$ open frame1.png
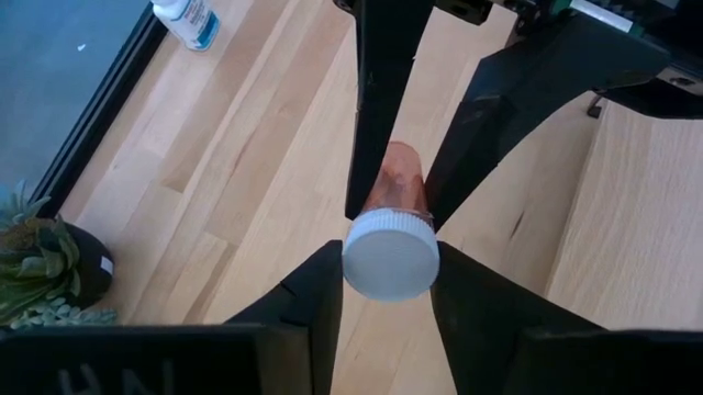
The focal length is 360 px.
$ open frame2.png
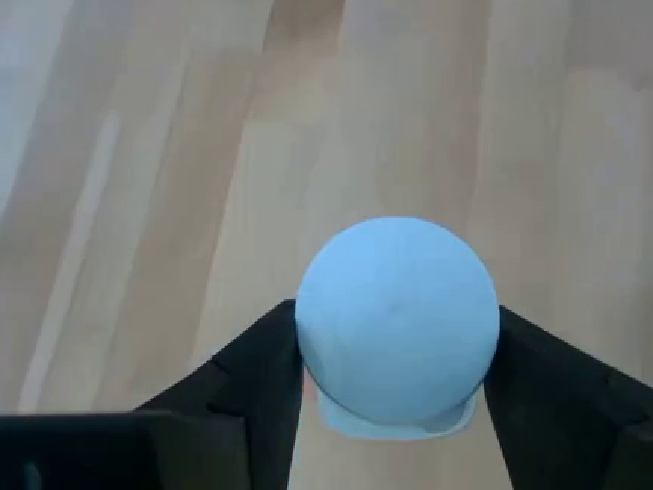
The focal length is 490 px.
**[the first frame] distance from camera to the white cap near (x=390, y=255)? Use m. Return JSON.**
{"value_m": 0.09}

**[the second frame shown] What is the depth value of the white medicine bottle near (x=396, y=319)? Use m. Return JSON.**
{"value_m": 0.09}

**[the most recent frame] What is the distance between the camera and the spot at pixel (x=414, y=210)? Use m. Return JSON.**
{"value_m": 0.28}

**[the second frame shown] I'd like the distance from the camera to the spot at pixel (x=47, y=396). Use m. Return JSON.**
{"value_m": 0.28}

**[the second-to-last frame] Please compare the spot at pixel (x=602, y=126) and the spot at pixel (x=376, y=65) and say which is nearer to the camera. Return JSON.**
{"value": "spot at pixel (x=376, y=65)"}

